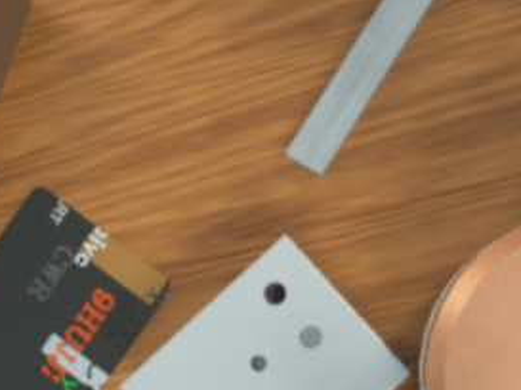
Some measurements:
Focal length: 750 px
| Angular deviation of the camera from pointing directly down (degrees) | 13 |
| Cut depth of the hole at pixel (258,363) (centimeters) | 0.7 |
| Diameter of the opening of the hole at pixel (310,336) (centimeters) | 0.6 |
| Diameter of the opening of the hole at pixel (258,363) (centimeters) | 0.4 |
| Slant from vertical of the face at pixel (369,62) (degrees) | 90 |
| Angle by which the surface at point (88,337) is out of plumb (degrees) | 90 |
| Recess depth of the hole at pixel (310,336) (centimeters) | 0.4 |
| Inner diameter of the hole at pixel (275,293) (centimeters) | 0.6 |
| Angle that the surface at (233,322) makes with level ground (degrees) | 0 |
